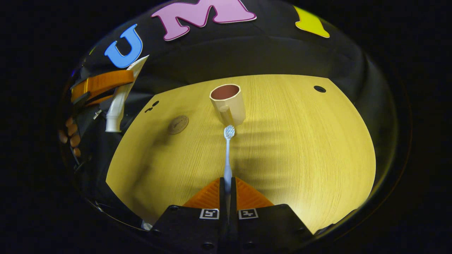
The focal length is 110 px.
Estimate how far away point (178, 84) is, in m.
0.56
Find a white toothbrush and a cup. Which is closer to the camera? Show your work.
White toothbrush: at (231, 129), depth ≈ 17.9 cm
Cup: at (226, 99), depth ≈ 24.3 cm
Compare the depths: 17.9 < 24.3
Closer to the camera: white toothbrush
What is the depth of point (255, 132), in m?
0.28
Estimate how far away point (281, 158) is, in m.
0.22
